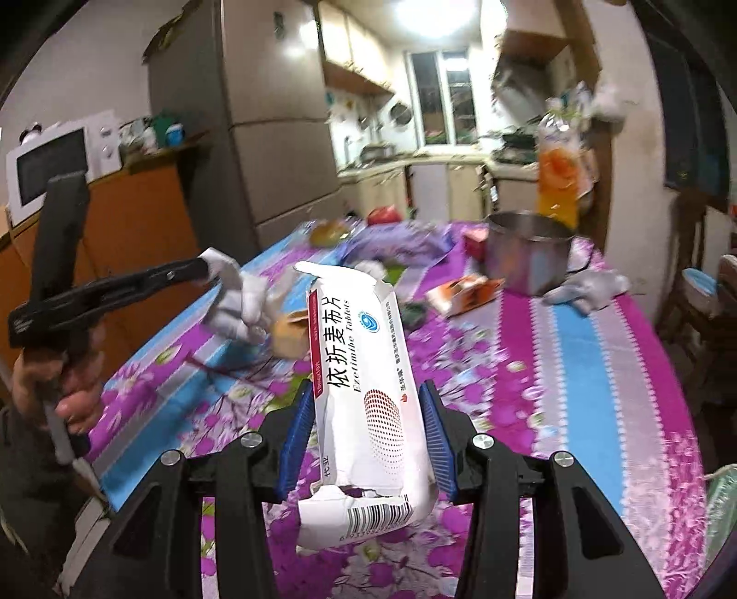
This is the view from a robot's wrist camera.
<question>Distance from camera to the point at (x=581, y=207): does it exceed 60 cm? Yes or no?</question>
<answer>yes</answer>
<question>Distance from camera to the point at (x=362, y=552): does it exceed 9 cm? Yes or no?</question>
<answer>yes</answer>
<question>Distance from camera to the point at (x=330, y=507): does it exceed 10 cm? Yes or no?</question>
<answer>no</answer>
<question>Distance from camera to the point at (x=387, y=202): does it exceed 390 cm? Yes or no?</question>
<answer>no</answer>
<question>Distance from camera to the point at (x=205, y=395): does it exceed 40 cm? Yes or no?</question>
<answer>no</answer>
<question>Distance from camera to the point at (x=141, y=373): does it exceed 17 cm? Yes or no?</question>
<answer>yes</answer>
